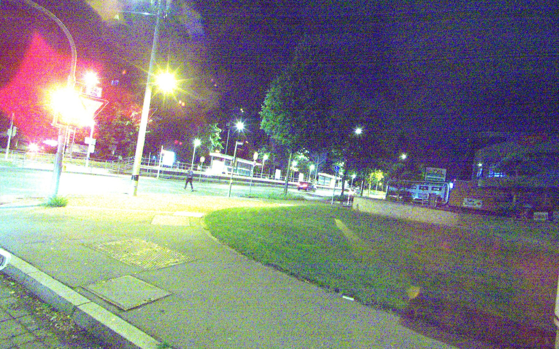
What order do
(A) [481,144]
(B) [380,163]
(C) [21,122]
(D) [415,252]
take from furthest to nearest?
(A) [481,144], (C) [21,122], (B) [380,163], (D) [415,252]

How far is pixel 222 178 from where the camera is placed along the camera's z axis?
4651 cm

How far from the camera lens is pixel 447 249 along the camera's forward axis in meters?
5.52

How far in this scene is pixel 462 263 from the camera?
4.99m

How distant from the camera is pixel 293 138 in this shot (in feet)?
76.2

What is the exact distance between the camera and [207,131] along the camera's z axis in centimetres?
5562

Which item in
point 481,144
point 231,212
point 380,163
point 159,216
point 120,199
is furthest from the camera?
point 481,144

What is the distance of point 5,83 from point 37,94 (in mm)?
6854

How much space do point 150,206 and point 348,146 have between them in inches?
1093

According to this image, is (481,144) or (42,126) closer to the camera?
(42,126)

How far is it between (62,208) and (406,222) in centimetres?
938

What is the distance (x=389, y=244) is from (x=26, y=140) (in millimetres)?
64048

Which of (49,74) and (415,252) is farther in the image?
(49,74)

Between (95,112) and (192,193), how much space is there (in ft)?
36.7

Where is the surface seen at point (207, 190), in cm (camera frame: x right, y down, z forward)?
(-614, 67, 2410)

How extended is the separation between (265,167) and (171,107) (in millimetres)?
27132

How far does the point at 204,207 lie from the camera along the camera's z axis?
11.6 metres

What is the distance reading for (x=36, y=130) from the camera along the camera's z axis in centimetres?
4299

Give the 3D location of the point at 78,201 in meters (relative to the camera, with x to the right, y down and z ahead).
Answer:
(-6.81, 0.63, 9.66)

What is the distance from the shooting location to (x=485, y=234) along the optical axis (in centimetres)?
662

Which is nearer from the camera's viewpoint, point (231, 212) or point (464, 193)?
point (231, 212)

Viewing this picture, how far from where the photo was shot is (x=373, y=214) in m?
7.58

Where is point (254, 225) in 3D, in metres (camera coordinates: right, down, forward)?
(-0.65, 1.05, 7.23)
